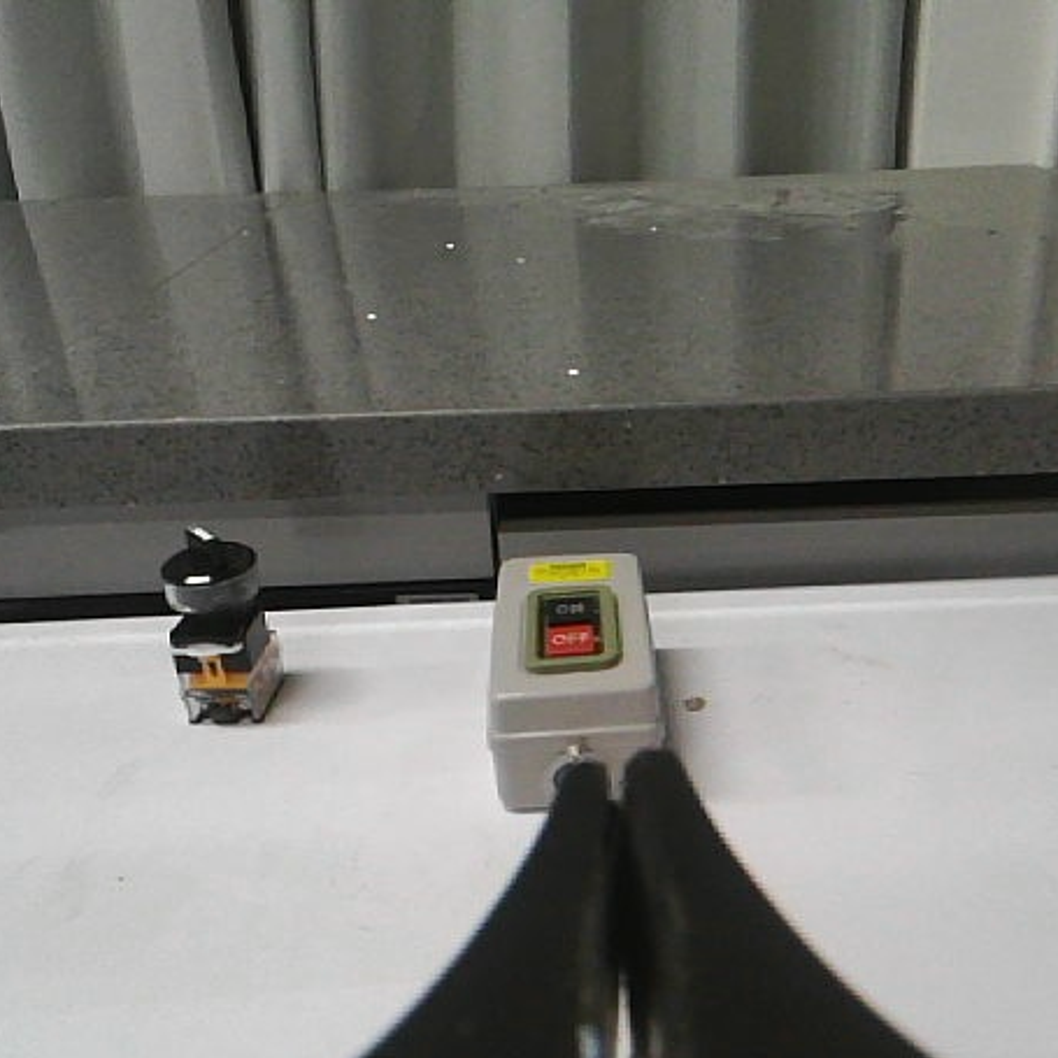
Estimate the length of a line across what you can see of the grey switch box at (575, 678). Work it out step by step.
Physical span ~ 5.6 cm
Opposite edges: (489, 689), (655, 668)
Span in the image = sqrt((655 - 489)**2 + (689 - 668)**2) = 167 px
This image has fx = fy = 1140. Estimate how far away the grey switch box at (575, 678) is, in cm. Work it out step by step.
Depth = focal length * physical span / span in the image = 1140 * 5.6 / 167 = 38.2 cm
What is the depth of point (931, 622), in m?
0.507
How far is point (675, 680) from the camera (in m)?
0.471
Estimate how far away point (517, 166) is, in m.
1.084
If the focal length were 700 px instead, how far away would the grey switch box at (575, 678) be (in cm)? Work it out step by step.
Depth = focal length * physical span / span in the image = 700 * 5.6 / 167 = 23.5 cm
